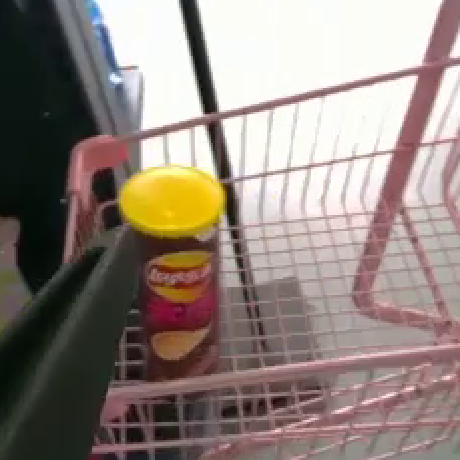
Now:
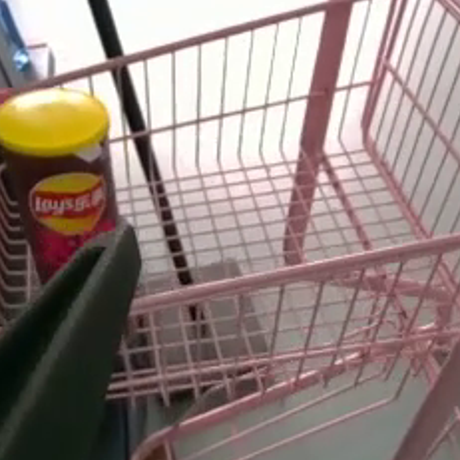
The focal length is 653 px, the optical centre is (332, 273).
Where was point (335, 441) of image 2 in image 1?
out of view
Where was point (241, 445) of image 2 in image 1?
out of view
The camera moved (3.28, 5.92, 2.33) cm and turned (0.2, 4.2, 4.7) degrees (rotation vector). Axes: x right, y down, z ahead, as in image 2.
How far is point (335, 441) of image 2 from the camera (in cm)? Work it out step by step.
In image 1: out of view, so can't triangulate
Estimated depth ≈ 110.9 cm
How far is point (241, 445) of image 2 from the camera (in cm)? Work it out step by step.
In image 1: out of view, so can't triangulate
Estimated depth ≈ 109.6 cm
